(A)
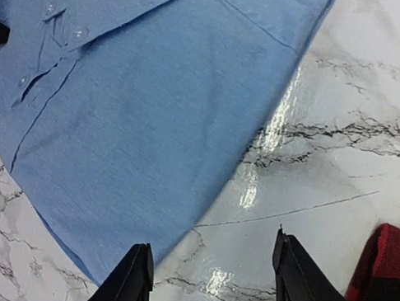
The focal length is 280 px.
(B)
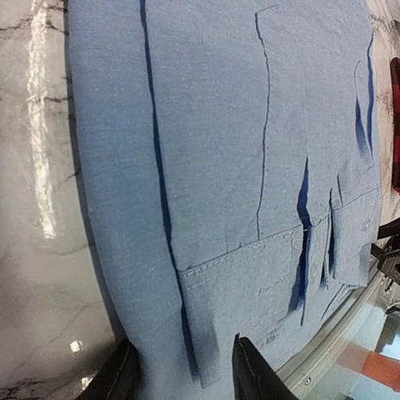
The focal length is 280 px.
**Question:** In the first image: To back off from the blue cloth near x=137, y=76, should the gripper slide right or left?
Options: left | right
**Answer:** right

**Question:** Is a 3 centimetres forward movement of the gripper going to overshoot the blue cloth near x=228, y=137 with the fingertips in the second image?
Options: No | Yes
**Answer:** No

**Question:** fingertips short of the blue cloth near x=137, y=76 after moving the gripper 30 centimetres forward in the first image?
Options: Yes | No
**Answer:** No

